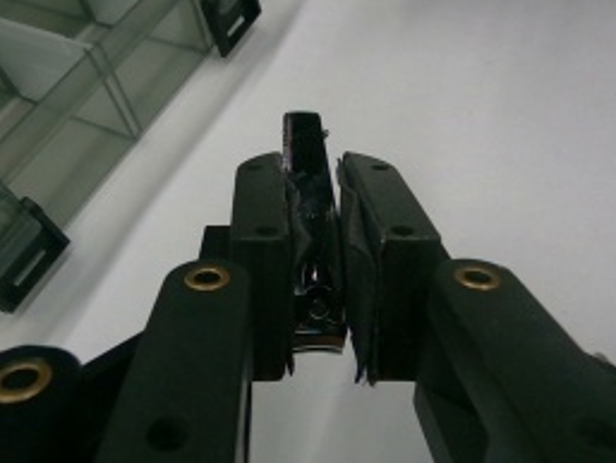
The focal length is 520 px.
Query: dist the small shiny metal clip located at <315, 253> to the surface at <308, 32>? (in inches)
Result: 5.6 inches
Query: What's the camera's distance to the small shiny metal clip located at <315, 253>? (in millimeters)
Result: 92 millimeters
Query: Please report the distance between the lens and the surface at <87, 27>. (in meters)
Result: 0.219 meters
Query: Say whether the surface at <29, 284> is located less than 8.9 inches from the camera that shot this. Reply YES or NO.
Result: YES
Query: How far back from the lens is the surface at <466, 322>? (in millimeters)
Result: 67 millimeters
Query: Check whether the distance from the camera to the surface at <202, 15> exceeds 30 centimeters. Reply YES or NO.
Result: NO
